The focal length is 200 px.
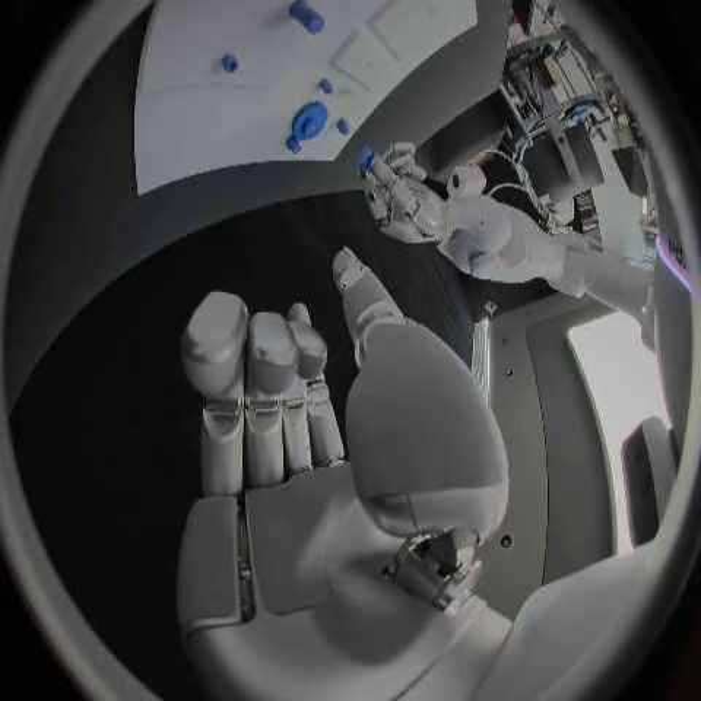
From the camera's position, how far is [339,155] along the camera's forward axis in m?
0.37

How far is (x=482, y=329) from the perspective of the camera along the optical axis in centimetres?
232.5

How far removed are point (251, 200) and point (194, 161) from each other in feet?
0.57

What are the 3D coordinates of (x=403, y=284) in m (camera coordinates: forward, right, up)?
(1.321, 0.413, 0.369)

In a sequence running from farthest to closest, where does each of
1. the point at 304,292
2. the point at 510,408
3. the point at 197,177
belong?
the point at 510,408 → the point at 304,292 → the point at 197,177

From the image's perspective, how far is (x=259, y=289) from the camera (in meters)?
0.64

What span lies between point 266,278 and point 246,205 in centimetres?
35.8

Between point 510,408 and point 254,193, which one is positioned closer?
point 254,193

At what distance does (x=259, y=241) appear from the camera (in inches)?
26.12

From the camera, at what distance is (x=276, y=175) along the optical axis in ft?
1.00

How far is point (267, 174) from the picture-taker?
0.28m

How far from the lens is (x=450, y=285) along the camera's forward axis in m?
2.08

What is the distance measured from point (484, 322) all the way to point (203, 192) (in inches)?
121.97

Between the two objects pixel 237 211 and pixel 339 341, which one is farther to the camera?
pixel 339 341

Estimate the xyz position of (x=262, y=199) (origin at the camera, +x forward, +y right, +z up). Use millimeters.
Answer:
(339, -170, 247)

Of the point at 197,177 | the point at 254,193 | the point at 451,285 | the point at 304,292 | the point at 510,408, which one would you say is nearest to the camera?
the point at 197,177

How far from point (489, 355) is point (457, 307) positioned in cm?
61.4

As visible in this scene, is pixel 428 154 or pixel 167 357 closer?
pixel 167 357

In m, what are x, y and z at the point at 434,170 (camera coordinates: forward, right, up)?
(1.048, 0.607, 0.977)

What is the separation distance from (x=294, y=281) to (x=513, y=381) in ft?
6.79

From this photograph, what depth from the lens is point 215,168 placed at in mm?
191

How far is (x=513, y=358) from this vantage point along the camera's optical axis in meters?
1.67

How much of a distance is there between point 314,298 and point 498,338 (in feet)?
7.82
